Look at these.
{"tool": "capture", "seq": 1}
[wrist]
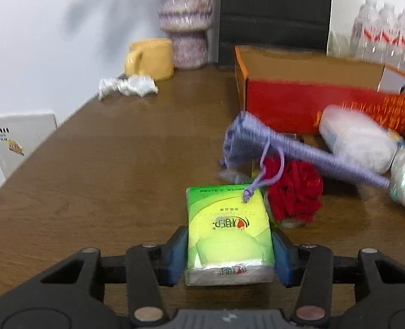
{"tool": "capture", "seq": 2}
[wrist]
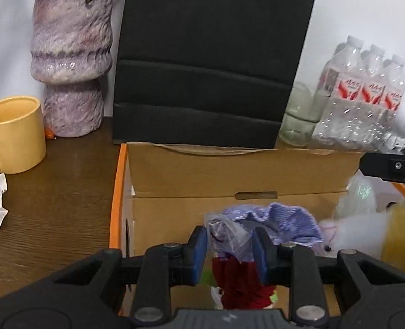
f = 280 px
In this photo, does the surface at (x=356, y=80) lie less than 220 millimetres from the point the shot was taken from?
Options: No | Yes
No
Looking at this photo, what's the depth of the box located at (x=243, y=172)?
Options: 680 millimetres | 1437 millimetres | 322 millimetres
322 millimetres
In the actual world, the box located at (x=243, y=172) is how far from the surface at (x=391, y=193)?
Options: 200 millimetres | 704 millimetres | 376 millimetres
200 millimetres
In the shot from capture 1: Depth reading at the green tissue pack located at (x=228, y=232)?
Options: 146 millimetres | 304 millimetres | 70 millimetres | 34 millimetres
146 millimetres
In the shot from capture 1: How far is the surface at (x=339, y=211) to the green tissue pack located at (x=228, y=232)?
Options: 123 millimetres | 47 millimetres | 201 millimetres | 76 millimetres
123 millimetres
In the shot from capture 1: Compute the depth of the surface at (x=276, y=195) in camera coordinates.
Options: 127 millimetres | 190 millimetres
190 millimetres
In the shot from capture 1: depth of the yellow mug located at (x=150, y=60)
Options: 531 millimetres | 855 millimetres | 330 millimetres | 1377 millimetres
531 millimetres
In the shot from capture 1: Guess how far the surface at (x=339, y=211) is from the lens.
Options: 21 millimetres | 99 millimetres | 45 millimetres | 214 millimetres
214 millimetres
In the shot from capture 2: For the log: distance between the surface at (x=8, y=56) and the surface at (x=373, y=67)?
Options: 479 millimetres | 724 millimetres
724 millimetres
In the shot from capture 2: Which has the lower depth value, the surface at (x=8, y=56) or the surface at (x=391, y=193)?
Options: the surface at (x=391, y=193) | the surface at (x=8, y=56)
the surface at (x=391, y=193)
